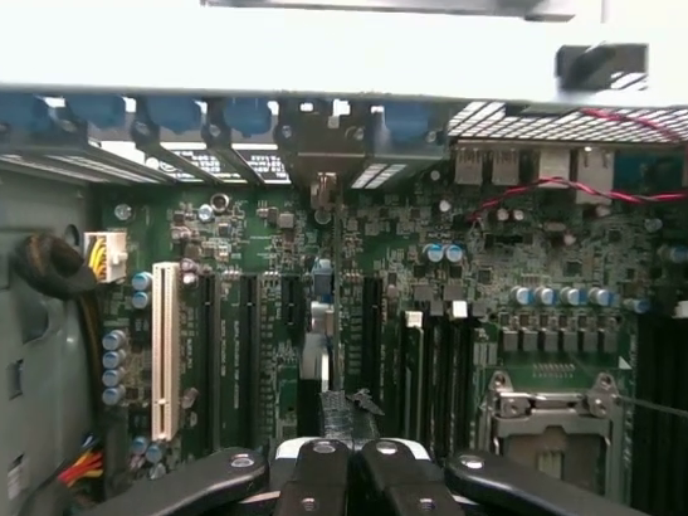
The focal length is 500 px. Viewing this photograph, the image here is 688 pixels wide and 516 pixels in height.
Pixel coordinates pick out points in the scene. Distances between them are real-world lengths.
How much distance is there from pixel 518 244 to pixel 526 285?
0.021 meters

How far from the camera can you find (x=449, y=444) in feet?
0.838

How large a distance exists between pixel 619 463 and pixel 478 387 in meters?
0.086

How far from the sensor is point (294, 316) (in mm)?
247

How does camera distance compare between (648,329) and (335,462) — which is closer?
(335,462)

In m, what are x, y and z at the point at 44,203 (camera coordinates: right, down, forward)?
(-0.126, -0.023, 0.202)

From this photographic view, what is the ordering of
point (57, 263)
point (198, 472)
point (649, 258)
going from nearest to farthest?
point (198, 472), point (57, 263), point (649, 258)

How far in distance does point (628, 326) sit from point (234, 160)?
21.9cm

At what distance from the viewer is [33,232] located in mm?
194

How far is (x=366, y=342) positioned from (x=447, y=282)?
0.168 feet

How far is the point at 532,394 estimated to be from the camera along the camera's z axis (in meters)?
0.257

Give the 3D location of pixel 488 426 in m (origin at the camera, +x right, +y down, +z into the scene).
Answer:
(0.072, 0.083, 0.248)

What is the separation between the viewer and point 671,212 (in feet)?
0.856

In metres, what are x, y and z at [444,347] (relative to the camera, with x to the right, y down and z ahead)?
(0.051, 0.045, 0.253)

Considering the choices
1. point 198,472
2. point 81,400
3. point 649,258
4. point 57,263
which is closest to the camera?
point 198,472

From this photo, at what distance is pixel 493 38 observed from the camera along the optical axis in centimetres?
10.0

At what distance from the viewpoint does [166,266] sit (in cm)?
23.3

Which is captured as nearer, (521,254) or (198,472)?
(198,472)

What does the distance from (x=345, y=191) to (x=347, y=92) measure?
0.151 metres

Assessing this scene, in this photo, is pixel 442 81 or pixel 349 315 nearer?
pixel 442 81

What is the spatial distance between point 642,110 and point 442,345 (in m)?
0.158

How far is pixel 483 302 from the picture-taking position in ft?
0.839

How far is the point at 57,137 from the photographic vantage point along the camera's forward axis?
0.446 feet
